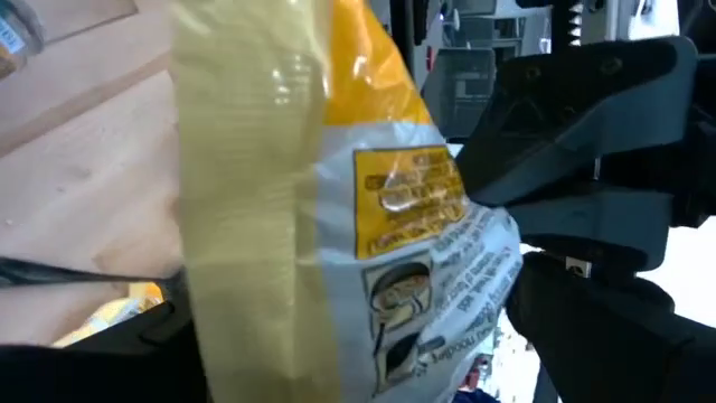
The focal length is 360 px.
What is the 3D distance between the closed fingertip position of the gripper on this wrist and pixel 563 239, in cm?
6.6

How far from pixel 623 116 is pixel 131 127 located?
1.038 feet

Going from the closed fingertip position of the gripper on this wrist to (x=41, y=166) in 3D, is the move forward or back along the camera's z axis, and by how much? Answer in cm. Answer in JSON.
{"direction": "forward", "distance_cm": 11.8}

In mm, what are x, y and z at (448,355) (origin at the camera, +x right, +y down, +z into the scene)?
(19, 32, 77)

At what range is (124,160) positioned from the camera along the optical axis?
0.28m

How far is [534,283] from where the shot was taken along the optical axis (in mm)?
95

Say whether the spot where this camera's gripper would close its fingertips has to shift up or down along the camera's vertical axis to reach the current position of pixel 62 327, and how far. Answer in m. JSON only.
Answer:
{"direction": "down", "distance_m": 0.065}

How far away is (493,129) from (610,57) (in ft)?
0.13

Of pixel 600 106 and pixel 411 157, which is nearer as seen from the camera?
pixel 411 157

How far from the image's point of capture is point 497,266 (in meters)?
0.09

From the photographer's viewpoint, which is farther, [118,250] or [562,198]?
[118,250]

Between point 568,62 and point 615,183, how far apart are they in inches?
1.94

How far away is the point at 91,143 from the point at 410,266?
281 mm

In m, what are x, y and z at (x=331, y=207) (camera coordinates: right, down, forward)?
(-0.005, 0.000, 0.059)

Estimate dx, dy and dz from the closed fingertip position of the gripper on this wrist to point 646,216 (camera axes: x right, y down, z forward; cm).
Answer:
(8.1, -1.5, 0.5)

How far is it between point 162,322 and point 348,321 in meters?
0.03

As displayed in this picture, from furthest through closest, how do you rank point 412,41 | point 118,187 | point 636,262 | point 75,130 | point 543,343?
point 412,41 → point 118,187 → point 75,130 → point 636,262 → point 543,343

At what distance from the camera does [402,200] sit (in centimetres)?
6.6

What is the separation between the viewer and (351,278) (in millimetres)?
61

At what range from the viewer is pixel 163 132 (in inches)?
12.34

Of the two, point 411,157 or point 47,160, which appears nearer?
point 411,157

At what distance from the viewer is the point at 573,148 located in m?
0.10

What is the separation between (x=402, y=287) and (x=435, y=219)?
0.01 m

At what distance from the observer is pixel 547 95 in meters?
0.12

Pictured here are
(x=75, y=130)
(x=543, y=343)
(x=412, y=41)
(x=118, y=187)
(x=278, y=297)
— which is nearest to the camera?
(x=278, y=297)

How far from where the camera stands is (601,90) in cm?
10.8

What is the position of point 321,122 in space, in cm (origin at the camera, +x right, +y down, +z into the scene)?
(-0.6, -1.3, 5.7)
